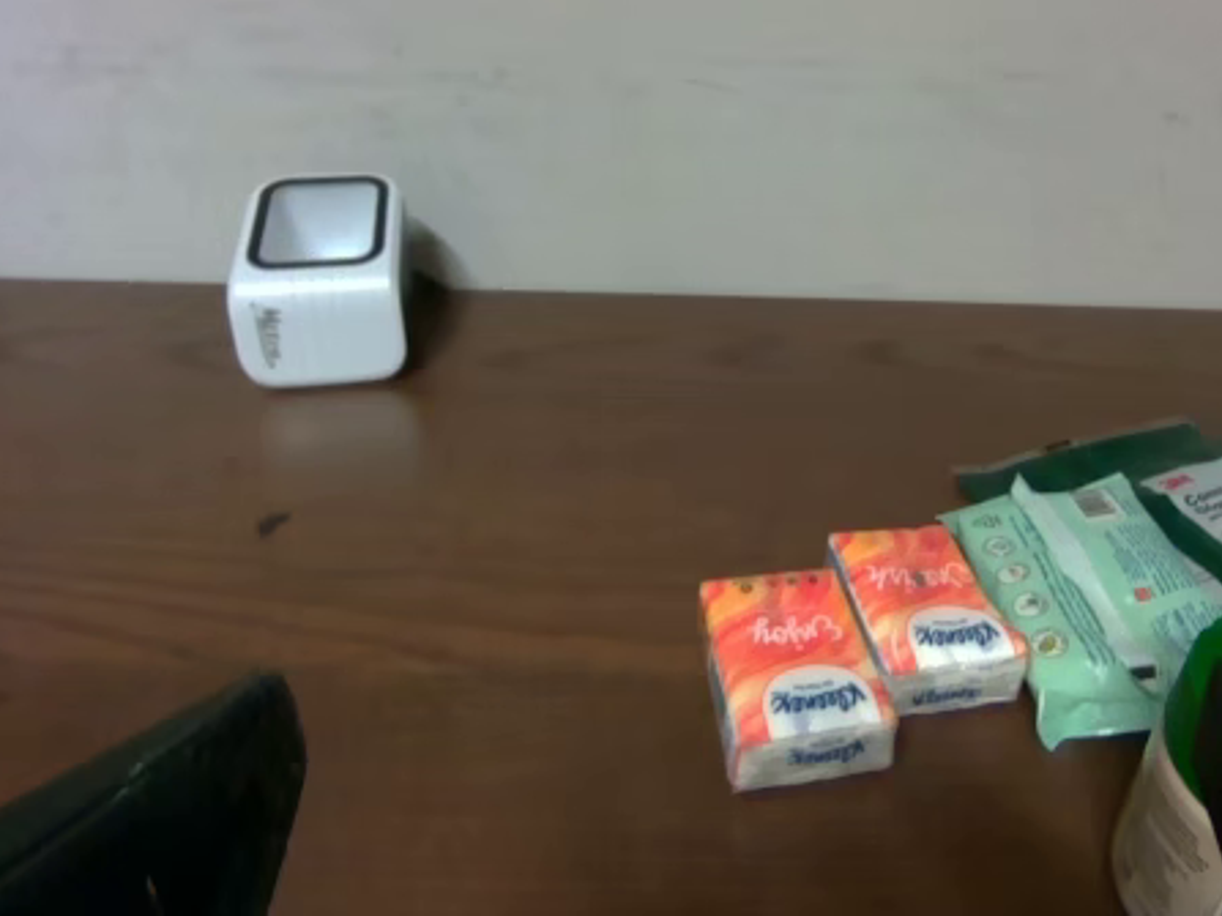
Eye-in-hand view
If you subtract the horizontal image position of the orange pack located at [805, 709] from that of the pale green pack located at [1089, 583], measured from the left edge, is the result positive?
Answer: yes
Suppose the pale green pack located at [1089, 583] gets towed away from the orange pack located at [805, 709]. Which side of the pale green pack located at [1089, 583] is at the front, right or left?
Answer: right
